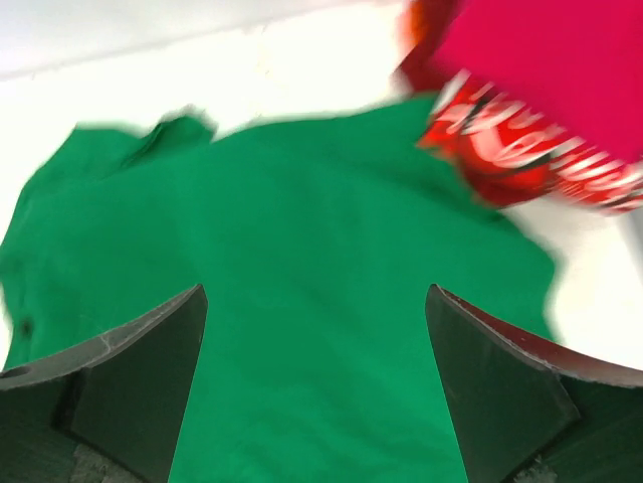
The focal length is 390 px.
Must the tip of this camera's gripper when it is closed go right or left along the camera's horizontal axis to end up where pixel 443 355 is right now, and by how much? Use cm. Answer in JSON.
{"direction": "right", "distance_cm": 4.3}

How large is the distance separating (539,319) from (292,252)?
0.863 feet

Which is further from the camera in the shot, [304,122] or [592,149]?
[304,122]

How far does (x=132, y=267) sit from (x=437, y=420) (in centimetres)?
36.5

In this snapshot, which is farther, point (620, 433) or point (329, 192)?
point (329, 192)

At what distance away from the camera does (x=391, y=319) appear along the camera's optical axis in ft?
1.329

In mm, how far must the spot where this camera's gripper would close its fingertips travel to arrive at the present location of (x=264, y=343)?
282

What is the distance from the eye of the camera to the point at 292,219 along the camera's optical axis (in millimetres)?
433

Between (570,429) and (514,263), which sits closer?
(570,429)

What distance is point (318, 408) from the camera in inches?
15.62

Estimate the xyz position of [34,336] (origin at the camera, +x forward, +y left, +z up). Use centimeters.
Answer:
(43.4, 31.9, -10.5)

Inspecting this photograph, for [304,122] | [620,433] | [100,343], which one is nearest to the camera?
[620,433]

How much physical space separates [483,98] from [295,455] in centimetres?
37.7

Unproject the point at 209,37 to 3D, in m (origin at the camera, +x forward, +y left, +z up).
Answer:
(0.489, 0.138, 0.257)

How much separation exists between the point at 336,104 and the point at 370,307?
23.7cm

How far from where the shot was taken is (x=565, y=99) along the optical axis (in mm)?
319

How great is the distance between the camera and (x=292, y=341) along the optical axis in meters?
0.409

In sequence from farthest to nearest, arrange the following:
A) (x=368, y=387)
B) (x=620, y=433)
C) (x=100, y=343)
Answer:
(x=368, y=387) > (x=100, y=343) > (x=620, y=433)

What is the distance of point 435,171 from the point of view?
0.411m

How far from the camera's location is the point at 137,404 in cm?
9.4

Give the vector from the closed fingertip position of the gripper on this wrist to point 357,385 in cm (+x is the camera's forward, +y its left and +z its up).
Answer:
(24.8, -4.0, -12.4)

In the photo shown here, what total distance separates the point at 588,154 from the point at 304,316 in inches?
11.75

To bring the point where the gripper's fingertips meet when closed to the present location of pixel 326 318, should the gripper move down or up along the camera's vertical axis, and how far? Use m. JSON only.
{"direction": "down", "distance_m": 0.058}

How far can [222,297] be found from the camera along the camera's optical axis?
0.424 m

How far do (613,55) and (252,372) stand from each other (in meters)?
0.430

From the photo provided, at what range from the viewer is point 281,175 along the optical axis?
0.443m

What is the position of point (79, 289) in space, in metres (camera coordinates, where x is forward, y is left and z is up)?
(0.442, 0.272, -0.053)
